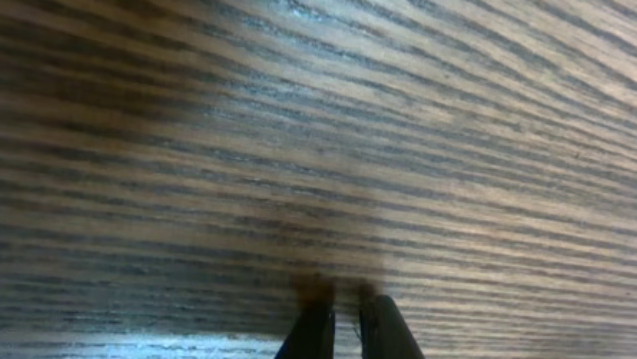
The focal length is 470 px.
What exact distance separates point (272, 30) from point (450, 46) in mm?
31

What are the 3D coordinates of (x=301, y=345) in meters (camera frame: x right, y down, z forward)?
(-0.003, 0.026, 0.075)

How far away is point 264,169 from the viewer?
0.079 m

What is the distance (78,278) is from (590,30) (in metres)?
0.102

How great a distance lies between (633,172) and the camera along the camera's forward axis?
0.104 meters

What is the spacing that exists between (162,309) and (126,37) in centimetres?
4.9

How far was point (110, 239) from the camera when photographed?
7.8 cm

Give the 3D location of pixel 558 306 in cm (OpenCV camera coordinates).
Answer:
(6.3, 3.3, 11.9)

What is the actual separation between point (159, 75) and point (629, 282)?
0.422 feet

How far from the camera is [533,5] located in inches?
3.09

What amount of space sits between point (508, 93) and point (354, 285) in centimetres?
4.9

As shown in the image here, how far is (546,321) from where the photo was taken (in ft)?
0.395

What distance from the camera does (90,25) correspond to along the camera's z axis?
6.3 centimetres

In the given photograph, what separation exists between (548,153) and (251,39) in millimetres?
65

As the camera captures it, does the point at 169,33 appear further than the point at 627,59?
No

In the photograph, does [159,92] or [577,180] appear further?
[577,180]

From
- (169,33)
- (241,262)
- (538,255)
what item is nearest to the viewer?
(169,33)

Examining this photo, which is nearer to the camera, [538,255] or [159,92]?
[159,92]

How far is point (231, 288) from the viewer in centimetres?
8.9

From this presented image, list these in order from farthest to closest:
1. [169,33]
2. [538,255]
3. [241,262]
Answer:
[538,255] > [241,262] > [169,33]

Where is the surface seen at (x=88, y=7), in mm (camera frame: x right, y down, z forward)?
(-31, -23, 62)

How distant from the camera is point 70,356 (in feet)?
0.283

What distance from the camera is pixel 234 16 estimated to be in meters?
0.067
